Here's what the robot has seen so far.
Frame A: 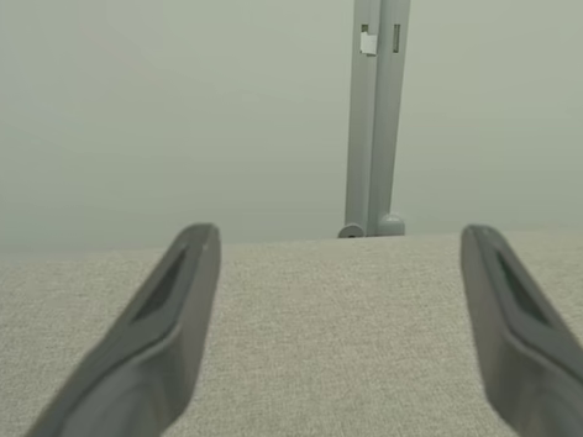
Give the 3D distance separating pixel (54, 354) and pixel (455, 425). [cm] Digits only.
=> 22.3
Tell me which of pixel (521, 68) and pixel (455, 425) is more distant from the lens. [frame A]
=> pixel (521, 68)
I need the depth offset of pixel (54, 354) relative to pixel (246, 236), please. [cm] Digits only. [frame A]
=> -46.0
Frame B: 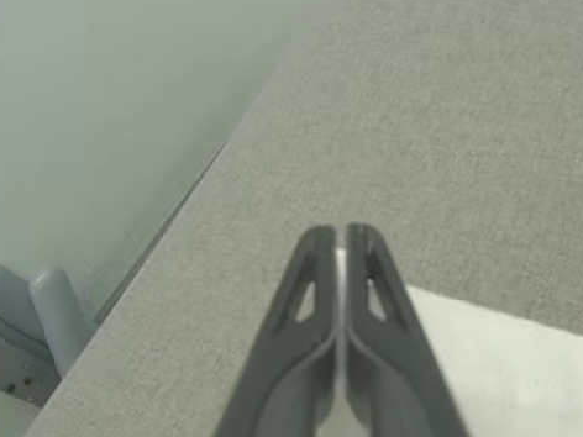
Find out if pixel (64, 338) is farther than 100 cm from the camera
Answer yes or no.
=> no
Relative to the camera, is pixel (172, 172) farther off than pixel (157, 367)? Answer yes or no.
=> yes
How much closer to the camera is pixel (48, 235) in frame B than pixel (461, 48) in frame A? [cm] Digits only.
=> 13.9
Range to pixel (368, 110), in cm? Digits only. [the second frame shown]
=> 35.8
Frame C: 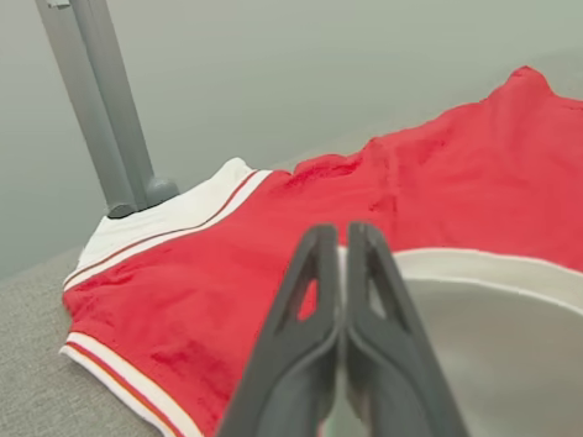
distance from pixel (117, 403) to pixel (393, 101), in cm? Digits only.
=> 73.5
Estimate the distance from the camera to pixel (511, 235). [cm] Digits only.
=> 33.4
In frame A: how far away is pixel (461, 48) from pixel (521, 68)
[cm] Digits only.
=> 8.9
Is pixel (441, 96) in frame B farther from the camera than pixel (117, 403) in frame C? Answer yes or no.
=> yes
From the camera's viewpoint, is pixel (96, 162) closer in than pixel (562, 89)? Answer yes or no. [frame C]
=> no
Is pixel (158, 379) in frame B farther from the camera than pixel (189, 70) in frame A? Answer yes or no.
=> no
